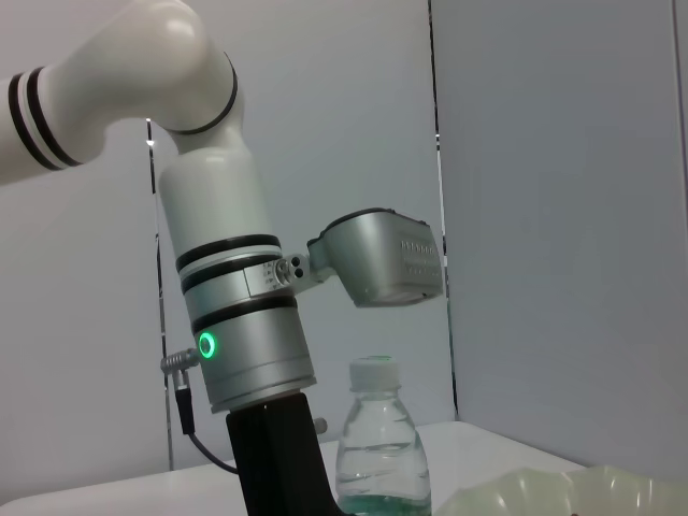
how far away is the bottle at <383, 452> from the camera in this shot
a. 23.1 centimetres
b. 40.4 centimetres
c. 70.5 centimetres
b
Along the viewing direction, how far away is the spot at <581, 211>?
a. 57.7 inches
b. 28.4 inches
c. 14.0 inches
b
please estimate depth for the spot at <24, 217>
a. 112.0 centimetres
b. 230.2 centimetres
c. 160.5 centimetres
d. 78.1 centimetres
d
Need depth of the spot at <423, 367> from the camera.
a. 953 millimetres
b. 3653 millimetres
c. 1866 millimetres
a
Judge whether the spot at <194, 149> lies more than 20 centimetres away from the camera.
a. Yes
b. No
a
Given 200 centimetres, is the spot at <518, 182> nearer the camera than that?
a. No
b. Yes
b
